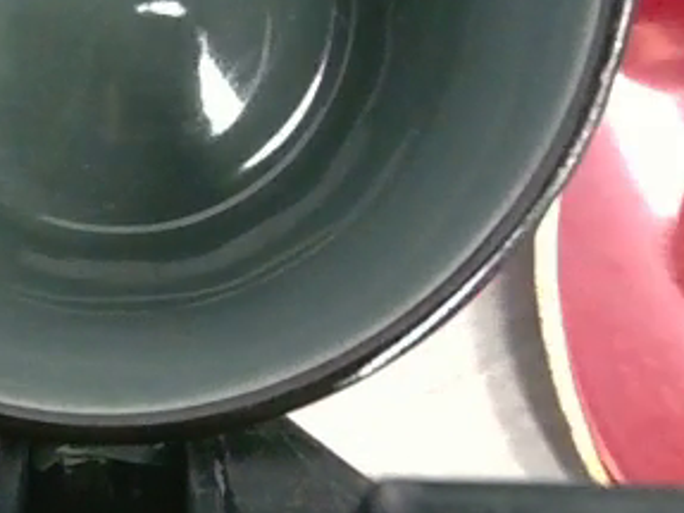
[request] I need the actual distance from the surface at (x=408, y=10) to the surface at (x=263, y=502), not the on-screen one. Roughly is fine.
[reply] 3 inches
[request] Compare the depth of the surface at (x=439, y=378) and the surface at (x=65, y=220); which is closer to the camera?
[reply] The surface at (x=65, y=220)
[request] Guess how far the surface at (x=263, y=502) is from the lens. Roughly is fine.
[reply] 3 inches
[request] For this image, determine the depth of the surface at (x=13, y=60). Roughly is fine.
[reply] 5 inches
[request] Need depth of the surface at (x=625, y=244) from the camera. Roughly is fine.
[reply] 13 inches
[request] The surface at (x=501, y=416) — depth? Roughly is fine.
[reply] 13 inches
